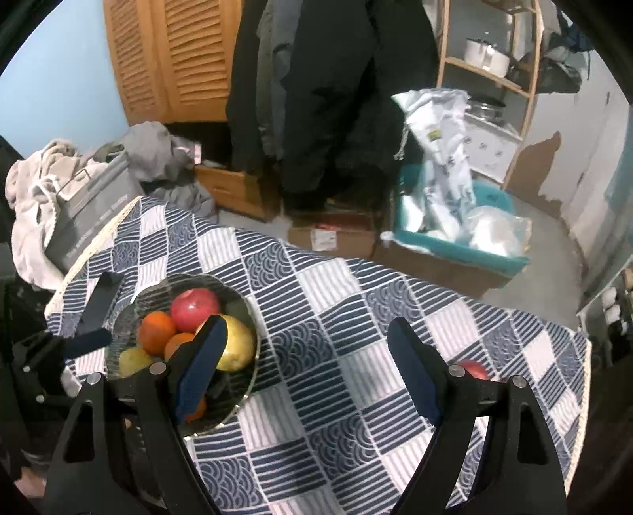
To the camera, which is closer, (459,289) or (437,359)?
(437,359)

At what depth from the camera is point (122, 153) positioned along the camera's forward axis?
1.477 feet

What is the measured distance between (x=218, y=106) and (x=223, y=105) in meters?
0.021

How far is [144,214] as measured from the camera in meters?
0.478

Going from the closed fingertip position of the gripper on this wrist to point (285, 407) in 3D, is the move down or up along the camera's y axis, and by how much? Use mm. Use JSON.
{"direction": "down", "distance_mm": 139}

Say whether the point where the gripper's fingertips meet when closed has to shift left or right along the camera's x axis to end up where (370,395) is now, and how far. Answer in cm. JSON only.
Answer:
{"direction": "right", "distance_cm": 8.0}

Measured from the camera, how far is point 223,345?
0.106m

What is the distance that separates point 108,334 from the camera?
0.162 meters

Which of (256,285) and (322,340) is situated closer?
(322,340)

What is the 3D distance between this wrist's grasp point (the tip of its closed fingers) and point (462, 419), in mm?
93

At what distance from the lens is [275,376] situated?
0.916 ft

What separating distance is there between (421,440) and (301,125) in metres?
0.592

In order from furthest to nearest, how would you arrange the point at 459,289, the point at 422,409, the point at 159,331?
the point at 459,289 → the point at 159,331 → the point at 422,409

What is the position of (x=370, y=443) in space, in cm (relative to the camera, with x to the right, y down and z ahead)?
(7.8, 22.7, 22.5)

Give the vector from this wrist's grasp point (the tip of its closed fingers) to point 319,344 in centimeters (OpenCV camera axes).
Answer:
(1.6, 7.3, 16.4)

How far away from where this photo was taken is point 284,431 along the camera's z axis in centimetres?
22.5

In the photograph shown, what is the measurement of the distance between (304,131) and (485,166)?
0.539 metres

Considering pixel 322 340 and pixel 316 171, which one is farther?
pixel 316 171

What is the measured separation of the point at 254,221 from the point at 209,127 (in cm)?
45.7

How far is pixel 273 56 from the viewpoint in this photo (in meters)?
0.392

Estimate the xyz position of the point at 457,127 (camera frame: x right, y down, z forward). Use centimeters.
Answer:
(36.0, -30.4, 43.8)

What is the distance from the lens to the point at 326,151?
54.5 cm

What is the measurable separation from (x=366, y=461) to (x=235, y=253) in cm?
37.1

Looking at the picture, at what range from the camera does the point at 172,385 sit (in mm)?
65

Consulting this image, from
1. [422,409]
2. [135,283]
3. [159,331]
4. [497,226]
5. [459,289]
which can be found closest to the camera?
[422,409]

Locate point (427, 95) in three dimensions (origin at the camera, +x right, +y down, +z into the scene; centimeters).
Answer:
(24.1, -31.7, 36.3)

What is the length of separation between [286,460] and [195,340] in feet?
0.743
